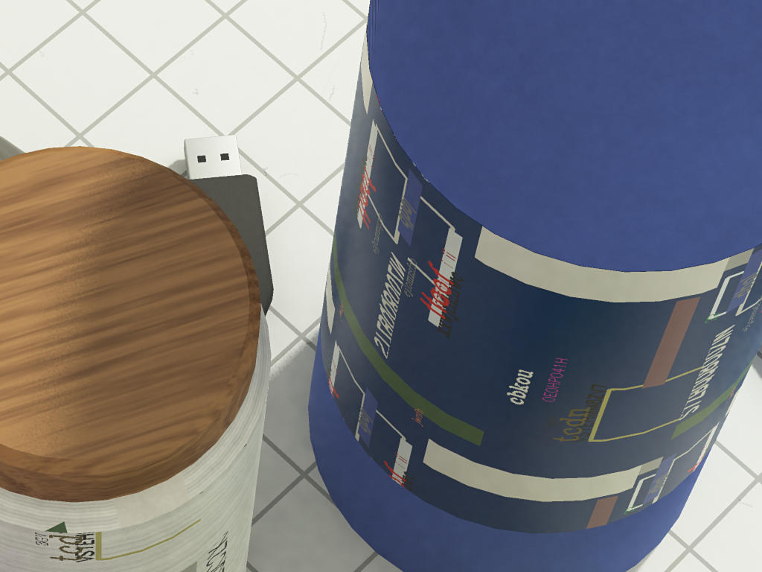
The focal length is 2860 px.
How far does point column 231, row 215 lie from the point of view of this shot? Roughly is fine.
=> 64 centimetres
How far is it from point column 215, row 299 over to point column 231, row 215? Roughly is fine.
=> 17 centimetres
From the camera, how far is point column 173, row 457? Roughly is fine.
=> 47 centimetres
